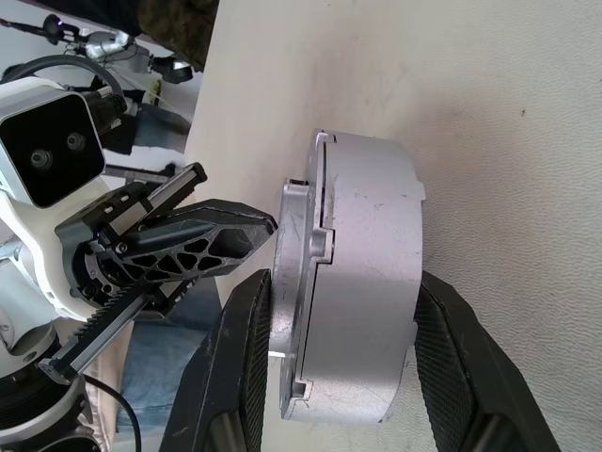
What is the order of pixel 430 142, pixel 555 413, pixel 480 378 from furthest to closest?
pixel 430 142 → pixel 555 413 → pixel 480 378

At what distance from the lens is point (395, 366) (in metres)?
0.09

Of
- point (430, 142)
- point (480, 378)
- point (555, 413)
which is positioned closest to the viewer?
point (480, 378)

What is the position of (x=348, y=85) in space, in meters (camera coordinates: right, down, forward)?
(0.029, -0.078, 0.198)

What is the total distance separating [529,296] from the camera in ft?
0.33

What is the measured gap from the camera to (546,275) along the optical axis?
0.10 metres

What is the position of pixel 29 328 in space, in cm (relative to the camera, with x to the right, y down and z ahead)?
(-16.5, 6.1, 23.2)

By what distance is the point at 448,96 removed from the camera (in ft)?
0.44

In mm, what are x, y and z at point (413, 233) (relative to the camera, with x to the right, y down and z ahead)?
(26, 1, 82)

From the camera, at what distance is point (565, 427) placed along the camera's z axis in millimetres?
88

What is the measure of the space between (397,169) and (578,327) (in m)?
0.06

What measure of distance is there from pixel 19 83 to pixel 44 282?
7.8 cm

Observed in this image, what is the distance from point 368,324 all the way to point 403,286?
0.01 meters

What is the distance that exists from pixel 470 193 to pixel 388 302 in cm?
6.0

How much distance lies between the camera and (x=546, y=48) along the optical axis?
0.341 ft

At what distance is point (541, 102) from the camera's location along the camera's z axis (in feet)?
0.34

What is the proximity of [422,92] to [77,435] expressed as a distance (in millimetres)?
314

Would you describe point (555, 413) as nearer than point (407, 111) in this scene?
Yes

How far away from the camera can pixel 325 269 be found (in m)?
0.08

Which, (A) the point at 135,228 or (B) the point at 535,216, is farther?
(A) the point at 135,228

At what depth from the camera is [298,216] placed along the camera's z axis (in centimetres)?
9.8

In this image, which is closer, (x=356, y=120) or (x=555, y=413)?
(x=555, y=413)

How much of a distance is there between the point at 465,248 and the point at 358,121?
0.09 metres
